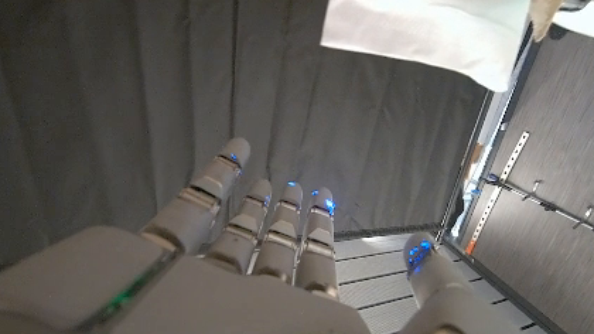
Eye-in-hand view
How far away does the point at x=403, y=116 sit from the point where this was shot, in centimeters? 88.3 centimeters.
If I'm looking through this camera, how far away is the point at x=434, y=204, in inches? About 41.6 inches.
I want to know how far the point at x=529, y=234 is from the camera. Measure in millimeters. Roughly 2053 millimeters.
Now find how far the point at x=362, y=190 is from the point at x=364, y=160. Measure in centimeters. It's about 8.8 centimeters.
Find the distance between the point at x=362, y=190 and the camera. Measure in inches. Around 36.5 inches.
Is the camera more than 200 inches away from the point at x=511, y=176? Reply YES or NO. NO
